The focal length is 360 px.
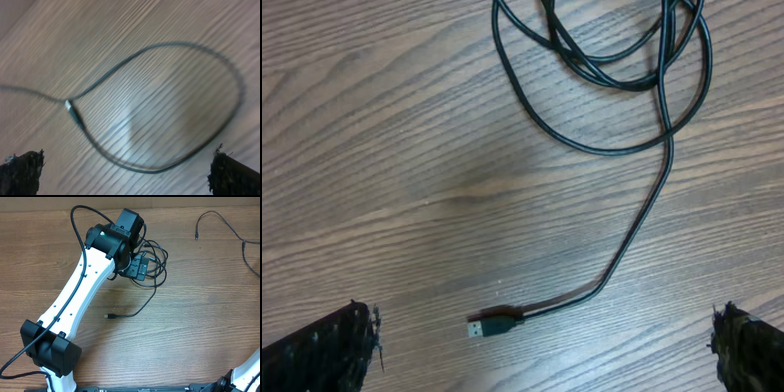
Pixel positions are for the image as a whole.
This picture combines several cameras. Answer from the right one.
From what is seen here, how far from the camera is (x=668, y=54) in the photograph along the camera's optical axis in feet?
0.869

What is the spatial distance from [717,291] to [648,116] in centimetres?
16.5

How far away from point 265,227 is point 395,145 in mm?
125

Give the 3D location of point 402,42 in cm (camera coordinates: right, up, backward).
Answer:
(-8.9, 11.4, -27.2)

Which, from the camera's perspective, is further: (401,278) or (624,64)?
(401,278)

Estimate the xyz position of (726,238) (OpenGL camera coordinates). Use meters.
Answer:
(0.173, -0.037, -0.291)

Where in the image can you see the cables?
(665, 164)

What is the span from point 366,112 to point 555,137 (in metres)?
0.145

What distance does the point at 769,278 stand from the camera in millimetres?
296

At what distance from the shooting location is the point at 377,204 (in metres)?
0.295

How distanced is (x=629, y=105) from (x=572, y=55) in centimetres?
5.8

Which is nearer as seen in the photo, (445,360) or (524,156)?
(524,156)

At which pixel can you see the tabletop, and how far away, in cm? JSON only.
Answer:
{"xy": [362, 164], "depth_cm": 29.0}

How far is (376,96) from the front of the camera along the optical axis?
28.0cm

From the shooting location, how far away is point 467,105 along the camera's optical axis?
0.914 feet

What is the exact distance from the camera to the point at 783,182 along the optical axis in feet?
0.920

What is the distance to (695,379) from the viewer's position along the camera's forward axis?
0.316m

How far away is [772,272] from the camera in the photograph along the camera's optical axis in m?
0.295

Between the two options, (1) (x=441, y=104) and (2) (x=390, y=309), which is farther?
(2) (x=390, y=309)
